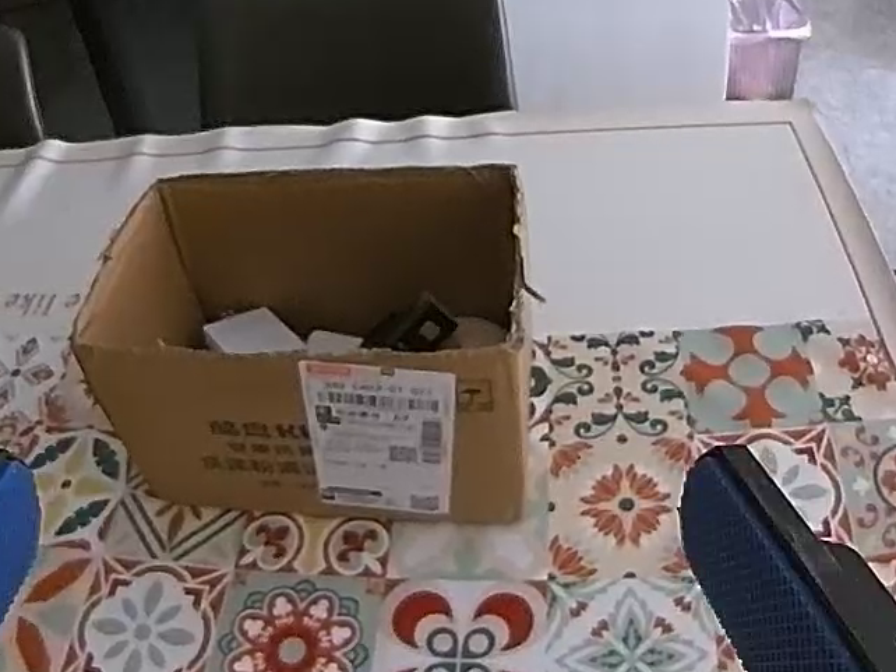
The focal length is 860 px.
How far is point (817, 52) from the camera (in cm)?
219.0
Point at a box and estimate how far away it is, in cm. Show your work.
Position in the image: (334, 250)
Edge pixels: (300, 172), (300, 512)
Apparent size = 512 - 172 = 340 px
Physical size ≈ 20.2 cm
Distance from the camera = focal length * physical size / apparent size = 860 * 20.2 / 340 = 51.1 cm
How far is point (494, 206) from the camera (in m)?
0.500
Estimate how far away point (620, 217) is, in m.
0.669
